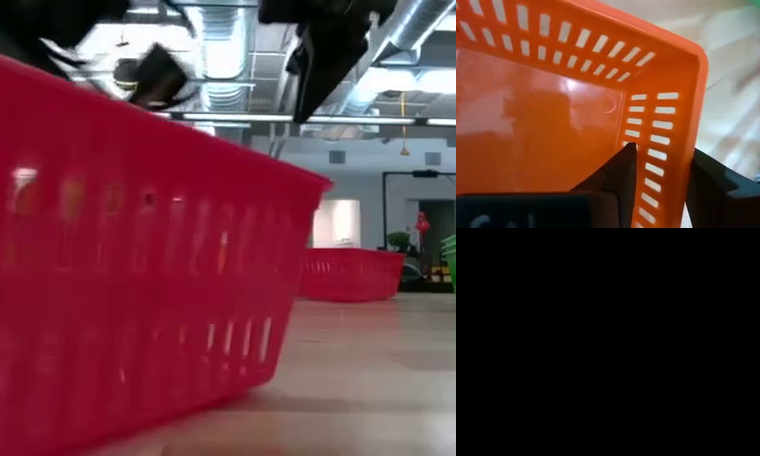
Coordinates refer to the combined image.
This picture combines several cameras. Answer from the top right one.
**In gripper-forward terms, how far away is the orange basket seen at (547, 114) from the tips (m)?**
0.028 m.

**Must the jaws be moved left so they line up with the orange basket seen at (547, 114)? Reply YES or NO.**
YES.

